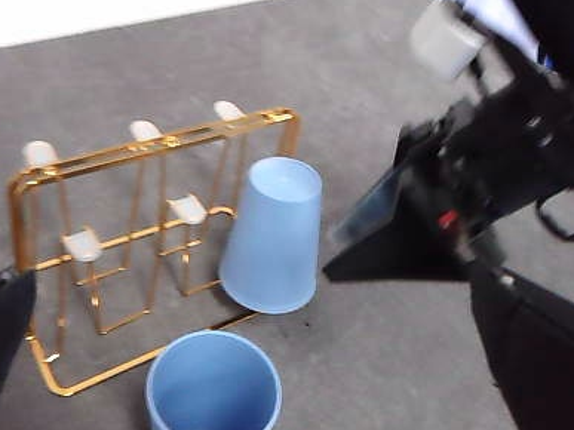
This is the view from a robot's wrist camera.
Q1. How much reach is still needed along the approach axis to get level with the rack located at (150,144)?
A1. around 0.353 m

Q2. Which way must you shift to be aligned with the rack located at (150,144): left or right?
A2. left

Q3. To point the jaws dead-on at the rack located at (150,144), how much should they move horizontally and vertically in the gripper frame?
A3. 0.072 m left / 0.097 m down

